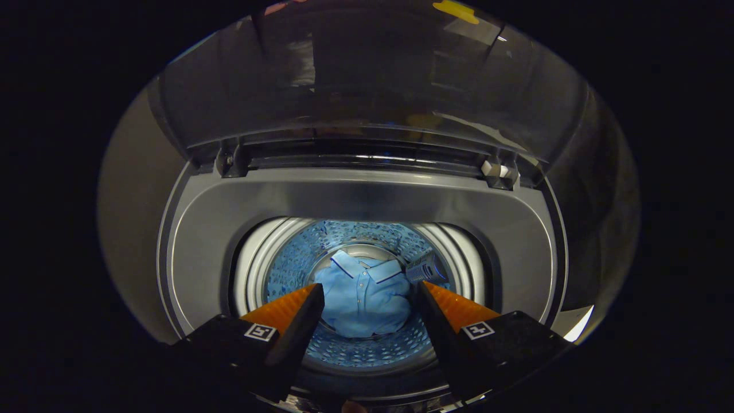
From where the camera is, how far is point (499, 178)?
0.423 ft

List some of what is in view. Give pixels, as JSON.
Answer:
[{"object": "washer", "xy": [206, 252]}]

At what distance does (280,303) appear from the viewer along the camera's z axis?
10.8 centimetres

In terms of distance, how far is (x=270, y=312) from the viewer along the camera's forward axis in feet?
0.306
